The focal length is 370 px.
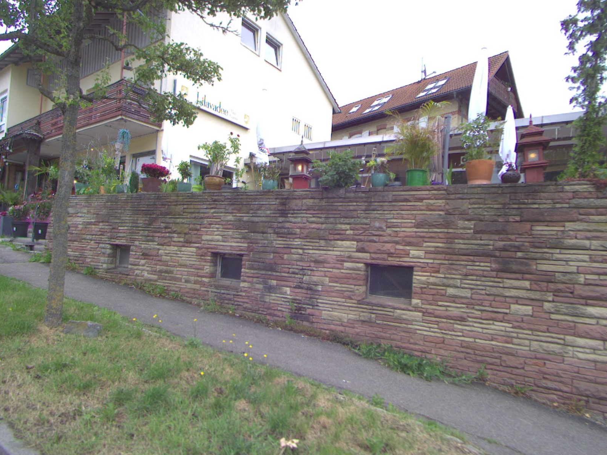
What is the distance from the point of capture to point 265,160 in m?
7.49

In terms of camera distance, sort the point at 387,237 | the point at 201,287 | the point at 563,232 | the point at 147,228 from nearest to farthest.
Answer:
1. the point at 563,232
2. the point at 387,237
3. the point at 201,287
4. the point at 147,228

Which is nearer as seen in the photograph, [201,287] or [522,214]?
[522,214]

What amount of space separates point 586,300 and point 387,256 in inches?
94.2

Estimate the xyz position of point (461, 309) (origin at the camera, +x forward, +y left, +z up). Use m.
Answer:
(4.92, -2.08, -1.04)

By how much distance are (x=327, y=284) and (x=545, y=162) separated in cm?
336

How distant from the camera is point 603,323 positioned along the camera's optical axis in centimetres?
421

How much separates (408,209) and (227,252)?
3296mm

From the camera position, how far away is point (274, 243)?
6.43 meters

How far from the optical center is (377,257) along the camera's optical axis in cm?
553

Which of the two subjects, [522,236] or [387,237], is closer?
[522,236]

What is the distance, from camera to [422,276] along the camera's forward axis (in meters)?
5.20

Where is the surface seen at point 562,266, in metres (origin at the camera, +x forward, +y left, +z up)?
(4.48, -3.10, -0.45)

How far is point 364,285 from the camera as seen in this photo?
18.4 ft

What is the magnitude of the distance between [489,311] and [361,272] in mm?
1772

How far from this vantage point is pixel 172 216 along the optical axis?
25.0 ft

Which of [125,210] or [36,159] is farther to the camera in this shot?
[36,159]

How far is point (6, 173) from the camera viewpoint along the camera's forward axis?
1715cm

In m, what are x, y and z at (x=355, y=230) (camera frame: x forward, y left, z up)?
(5.78, -0.80, -0.04)

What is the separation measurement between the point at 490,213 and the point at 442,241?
2.27 ft

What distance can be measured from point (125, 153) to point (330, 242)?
1071 centimetres

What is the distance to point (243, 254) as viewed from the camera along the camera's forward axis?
6690 millimetres

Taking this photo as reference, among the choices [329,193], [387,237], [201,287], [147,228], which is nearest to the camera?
[387,237]
